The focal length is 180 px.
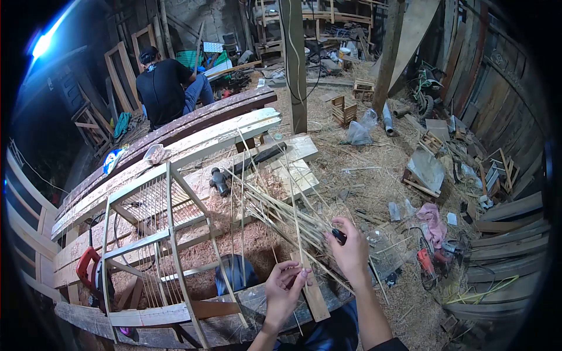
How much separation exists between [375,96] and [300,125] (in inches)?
31.44

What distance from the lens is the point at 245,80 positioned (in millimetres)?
1944

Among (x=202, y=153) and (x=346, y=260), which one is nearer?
(x=346, y=260)

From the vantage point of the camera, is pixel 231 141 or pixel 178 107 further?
pixel 178 107

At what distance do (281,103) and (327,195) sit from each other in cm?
119.4

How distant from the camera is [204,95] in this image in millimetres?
1566

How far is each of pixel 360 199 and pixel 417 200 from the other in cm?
45.0

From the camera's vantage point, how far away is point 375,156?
50.60 inches

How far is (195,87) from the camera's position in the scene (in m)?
1.36

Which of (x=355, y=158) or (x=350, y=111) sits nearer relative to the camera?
(x=355, y=158)

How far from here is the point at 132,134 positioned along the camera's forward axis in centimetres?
199.9

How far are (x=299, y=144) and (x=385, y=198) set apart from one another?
2.643 ft

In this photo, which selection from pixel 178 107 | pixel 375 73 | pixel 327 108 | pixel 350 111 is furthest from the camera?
pixel 375 73

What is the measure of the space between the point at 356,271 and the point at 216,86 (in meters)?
2.56

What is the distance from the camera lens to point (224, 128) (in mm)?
711

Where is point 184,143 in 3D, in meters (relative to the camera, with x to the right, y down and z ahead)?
(-0.425, -0.150, 0.691)

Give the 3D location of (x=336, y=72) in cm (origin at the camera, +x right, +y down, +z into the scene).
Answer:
(80.1, -153.3, 221.0)

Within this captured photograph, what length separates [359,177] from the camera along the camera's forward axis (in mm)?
1171

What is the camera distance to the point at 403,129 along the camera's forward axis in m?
1.48

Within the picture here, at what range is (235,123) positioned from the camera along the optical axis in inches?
28.39

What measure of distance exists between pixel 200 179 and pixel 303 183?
340 mm

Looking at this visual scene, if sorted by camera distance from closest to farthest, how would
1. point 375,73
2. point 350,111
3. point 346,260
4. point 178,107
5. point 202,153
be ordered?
point 346,260
point 202,153
point 178,107
point 350,111
point 375,73

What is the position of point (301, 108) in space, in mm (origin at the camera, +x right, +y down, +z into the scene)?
(132, -473, 1147)
